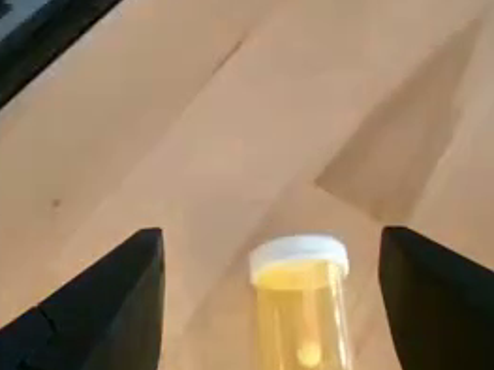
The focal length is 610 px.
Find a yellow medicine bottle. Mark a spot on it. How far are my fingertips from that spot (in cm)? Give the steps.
Where the fingertips would meet: at (283, 250), depth ≈ 10.9 cm
Yellow medicine bottle: at (297, 262), depth ≈ 16.9 cm
Forward = object depth - fingertip depth = 16.9 - 10.9 = 6.0 cm
Right of the fingertips ≈ 1.0 cm
Down from the fingertips ≈ 1.4 cm
Straight-line distance = √(forward² + right² + down²) = √(6.0² + 1.0² + 1.4²) = 6.2 cm
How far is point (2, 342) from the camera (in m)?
0.065
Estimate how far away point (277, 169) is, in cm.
19.9
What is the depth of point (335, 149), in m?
0.204
